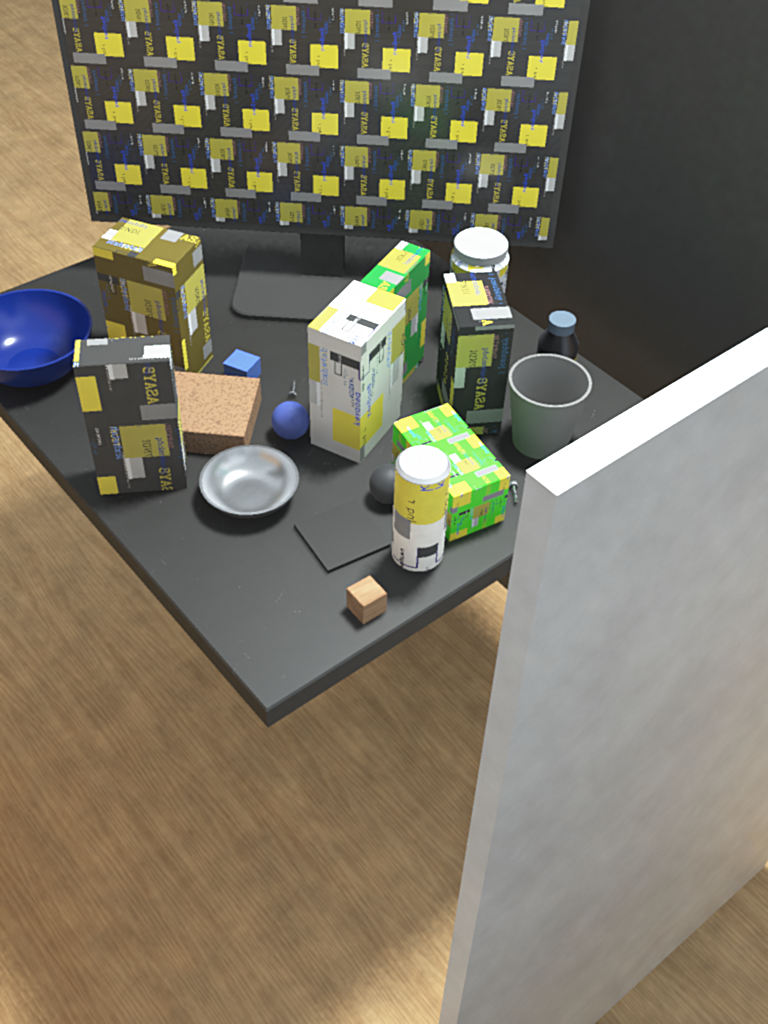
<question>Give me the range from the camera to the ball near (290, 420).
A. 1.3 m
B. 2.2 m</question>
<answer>A.</answer>
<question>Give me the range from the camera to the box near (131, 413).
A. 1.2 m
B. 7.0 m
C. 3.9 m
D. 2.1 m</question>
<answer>A.</answer>
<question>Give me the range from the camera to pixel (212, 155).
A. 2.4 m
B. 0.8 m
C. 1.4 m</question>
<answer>C.</answer>
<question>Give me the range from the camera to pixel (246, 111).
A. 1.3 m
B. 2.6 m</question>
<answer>A.</answer>
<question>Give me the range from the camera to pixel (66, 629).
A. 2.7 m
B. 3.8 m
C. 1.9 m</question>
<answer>C.</answer>
